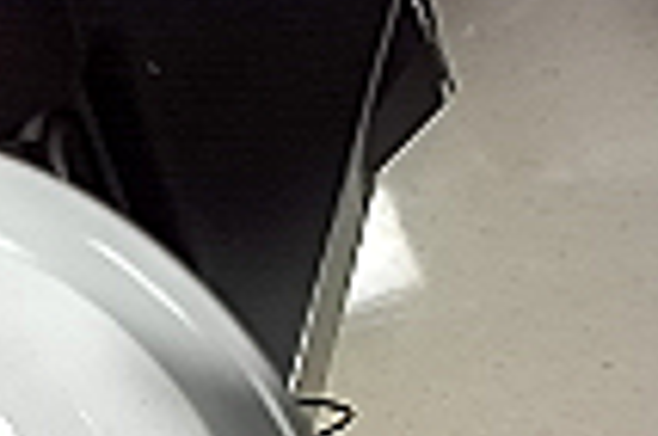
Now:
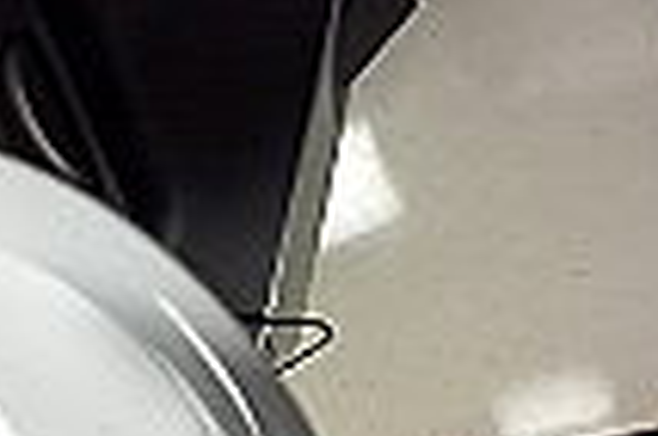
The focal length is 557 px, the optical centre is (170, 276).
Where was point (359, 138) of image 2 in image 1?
[384, 217]
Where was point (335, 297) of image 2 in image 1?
[354, 372]
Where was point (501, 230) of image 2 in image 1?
[525, 316]
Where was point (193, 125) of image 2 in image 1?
[225, 206]
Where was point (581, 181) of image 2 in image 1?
[607, 273]
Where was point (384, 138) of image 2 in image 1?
[408, 218]
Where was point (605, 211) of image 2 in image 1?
[633, 305]
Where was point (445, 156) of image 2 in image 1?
[470, 240]
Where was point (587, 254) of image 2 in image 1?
[614, 347]
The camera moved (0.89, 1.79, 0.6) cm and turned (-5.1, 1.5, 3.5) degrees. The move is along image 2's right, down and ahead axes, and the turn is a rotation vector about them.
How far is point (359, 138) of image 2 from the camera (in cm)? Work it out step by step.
Same point in image 1: (384, 217)
Lens distortion: small
Corrected for the turn = (384, 217) rotated by (5.1, -1.5, -3.5) degrees = (365, 154)
Shift in y = 154 - 138 = 16 px
Pixels from centre = 154 - 276 = -122 px
Depth = (focal length * move down - pixels from centre * move ahead) / shift = (557 * 1.79 - (-122) * 0.6) / 16 = (997.03 - (-73.2)) / 16 = 1070.23 / 16 = 66.9 cm
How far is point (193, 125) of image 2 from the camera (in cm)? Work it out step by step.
Same point in image 1: (225, 206)
Lens distortion: small
Corrected for the turn = (225, 206) rotated by (5.1, -1.5, -3.5) degrees = (205, 152)
Shift in y = 152 - 125 = 27 px
Pixels from centre = 152 - 276 = -124 px
Depth = (focal length * move down - pixels from centre * move ahead) / shift = (557 * 1.79 - (-124) * 0.6) / 27 = (997.03 - (-74.4)) / 27 = 1071.43 / 27 = 39.7 cm
